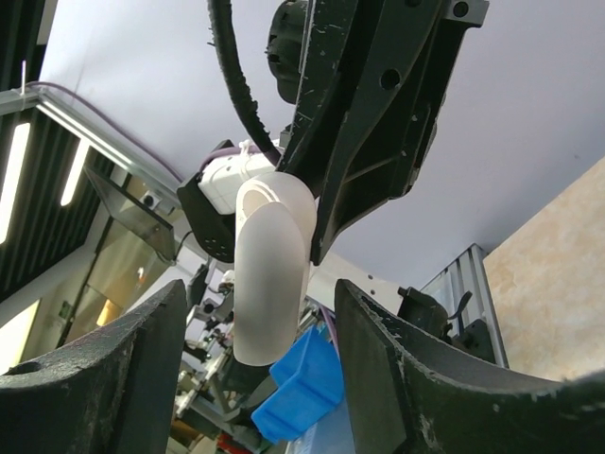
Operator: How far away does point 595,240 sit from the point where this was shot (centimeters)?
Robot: 52.2
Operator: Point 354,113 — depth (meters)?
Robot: 0.170
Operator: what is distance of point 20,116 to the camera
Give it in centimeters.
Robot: 252.6
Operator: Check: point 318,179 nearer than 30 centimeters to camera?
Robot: yes
